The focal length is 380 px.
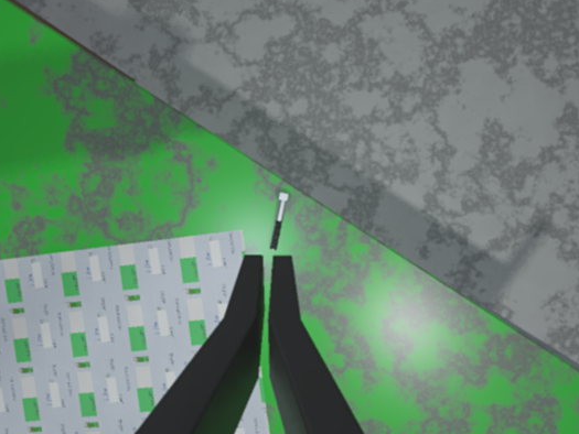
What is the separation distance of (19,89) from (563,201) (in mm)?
1316

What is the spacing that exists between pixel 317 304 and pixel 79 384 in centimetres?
25.8

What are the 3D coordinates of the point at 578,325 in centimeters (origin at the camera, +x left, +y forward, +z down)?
(-85.4, 114.4, 32.1)

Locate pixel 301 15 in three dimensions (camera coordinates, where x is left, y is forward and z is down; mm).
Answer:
(-36, 1157, -617)

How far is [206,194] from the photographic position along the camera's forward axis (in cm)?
36.9

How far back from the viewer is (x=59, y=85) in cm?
37.4

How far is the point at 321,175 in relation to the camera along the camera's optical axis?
117.4 cm

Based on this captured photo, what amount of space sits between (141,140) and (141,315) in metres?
0.175

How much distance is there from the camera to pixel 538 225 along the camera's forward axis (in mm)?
1139

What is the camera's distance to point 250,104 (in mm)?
1179

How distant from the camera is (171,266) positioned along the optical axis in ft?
1.227

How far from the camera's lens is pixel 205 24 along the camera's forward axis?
1177mm

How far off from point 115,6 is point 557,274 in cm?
159.4

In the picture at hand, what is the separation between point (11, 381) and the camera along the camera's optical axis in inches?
15.39
